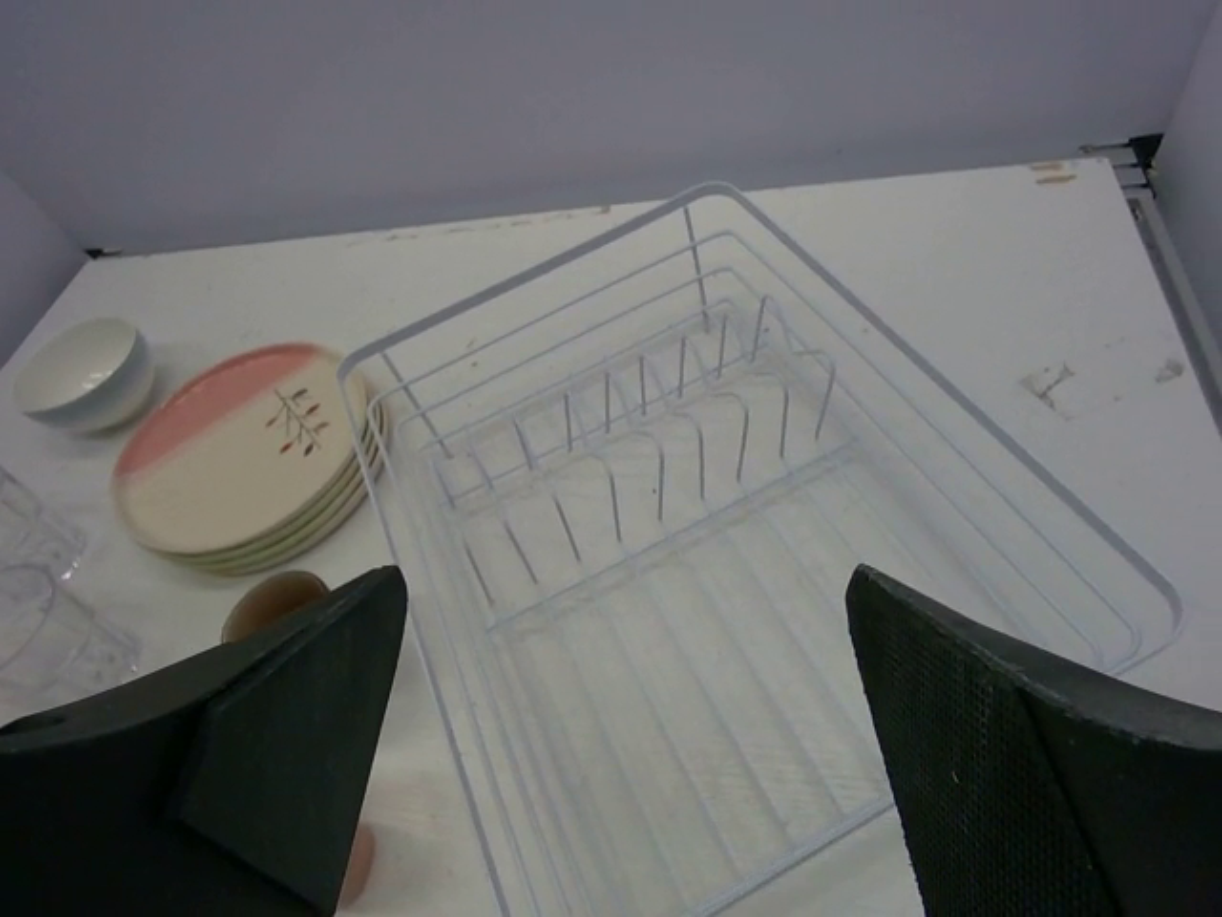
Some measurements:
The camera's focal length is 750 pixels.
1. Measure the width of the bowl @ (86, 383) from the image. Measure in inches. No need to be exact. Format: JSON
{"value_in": 5}
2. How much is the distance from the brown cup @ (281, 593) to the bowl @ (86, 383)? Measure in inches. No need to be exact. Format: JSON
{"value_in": 14}
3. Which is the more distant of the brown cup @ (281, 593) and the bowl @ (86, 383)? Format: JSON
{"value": "bowl"}
